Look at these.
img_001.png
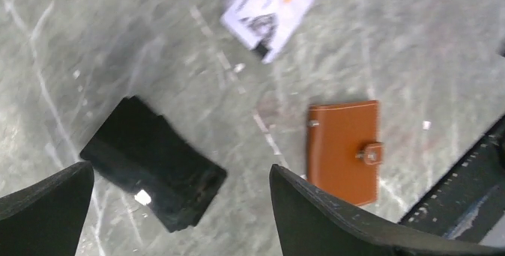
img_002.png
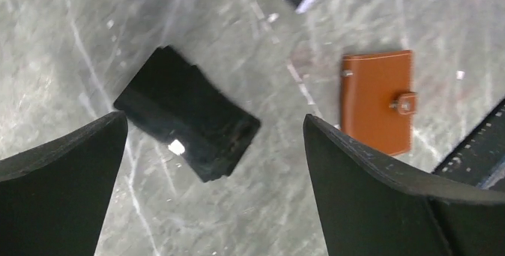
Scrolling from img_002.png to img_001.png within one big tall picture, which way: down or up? up
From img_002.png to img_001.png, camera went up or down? up
